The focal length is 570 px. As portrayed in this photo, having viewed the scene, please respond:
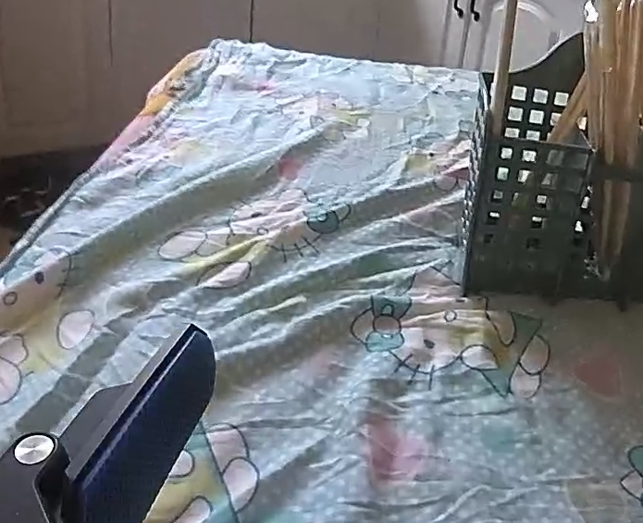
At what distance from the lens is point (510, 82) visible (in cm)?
33.5

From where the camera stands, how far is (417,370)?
290 mm

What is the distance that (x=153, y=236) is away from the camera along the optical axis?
382mm

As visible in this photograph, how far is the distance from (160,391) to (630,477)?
0.230 m

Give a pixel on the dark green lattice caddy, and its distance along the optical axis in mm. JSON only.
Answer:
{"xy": [601, 195], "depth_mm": 298}

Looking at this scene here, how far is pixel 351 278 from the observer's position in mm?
355

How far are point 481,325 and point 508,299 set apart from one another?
35 mm

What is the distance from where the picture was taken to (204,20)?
146.2 centimetres

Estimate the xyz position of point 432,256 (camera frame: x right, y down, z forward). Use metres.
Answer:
(0.074, -0.003, 0.376)

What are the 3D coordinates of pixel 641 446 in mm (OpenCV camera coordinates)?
(151, 98, 240)

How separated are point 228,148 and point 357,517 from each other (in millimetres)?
356

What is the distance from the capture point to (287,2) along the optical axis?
1.522m

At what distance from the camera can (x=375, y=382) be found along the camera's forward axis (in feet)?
0.924

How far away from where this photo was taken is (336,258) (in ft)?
1.209

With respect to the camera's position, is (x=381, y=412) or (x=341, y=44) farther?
(x=341, y=44)

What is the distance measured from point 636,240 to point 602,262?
2.6cm

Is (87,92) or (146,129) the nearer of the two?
(146,129)

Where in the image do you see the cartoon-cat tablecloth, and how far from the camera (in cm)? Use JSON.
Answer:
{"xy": [347, 468], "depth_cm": 24.0}

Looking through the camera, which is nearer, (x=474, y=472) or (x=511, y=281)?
(x=474, y=472)
